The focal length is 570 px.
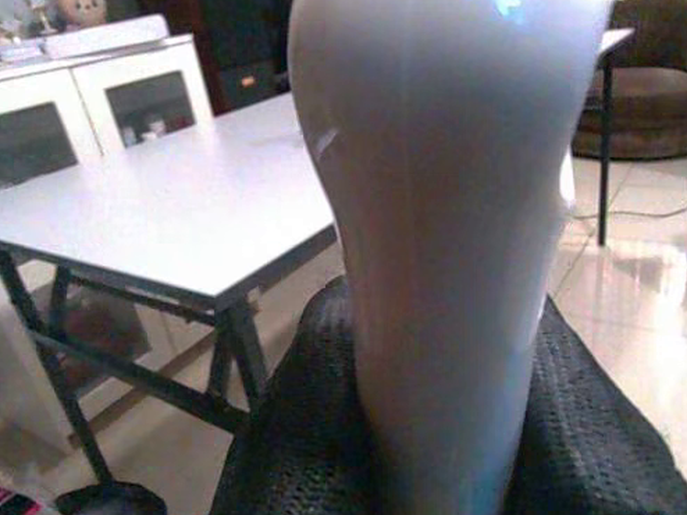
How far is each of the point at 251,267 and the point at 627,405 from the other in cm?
46.6

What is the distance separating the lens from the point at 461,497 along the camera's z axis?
6.2cm

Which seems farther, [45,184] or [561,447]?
[45,184]

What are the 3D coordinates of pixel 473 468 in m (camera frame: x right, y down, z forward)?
(0.014, 0.023, 0.060)

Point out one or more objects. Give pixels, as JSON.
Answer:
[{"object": "broom handle", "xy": [445, 210]}]

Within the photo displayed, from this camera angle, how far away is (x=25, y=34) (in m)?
1.449

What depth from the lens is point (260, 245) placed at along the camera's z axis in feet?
1.842

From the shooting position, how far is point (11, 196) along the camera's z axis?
0.906 meters

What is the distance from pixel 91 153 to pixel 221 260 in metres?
0.892

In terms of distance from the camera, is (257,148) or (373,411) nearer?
(373,411)

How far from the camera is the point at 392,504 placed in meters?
0.066

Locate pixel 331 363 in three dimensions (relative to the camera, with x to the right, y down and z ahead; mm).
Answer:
(-1, 13, 68)

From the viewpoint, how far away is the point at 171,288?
51.1 cm

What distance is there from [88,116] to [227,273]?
3.066 ft

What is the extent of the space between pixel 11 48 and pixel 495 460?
1.339m

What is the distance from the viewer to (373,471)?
6.5 centimetres

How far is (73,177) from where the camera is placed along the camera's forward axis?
0.951 meters
